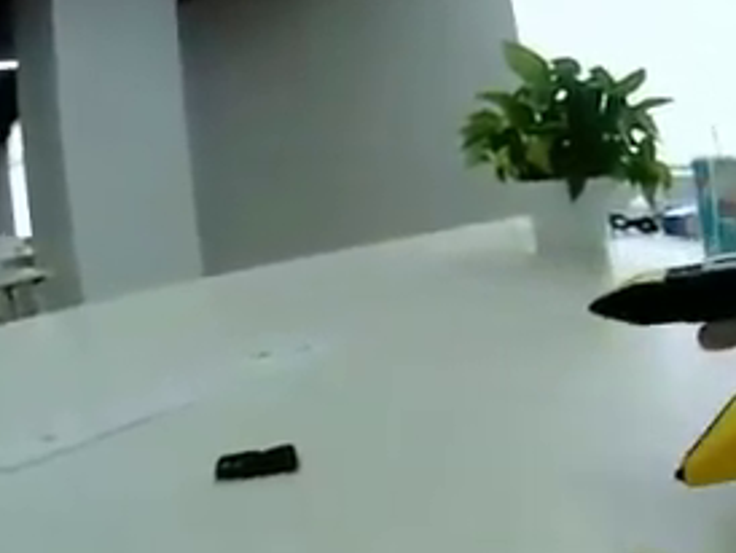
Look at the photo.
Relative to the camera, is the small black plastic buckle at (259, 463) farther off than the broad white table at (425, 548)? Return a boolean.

true

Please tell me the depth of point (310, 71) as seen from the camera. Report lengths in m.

3.03 m

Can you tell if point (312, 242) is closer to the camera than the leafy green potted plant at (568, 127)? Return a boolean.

false

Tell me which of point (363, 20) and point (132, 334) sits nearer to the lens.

point (132, 334)

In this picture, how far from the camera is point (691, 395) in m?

0.30 m

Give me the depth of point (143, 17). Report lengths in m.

2.45 m

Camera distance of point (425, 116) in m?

2.66 m

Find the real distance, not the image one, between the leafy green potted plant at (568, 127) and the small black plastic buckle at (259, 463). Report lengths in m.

0.77 m

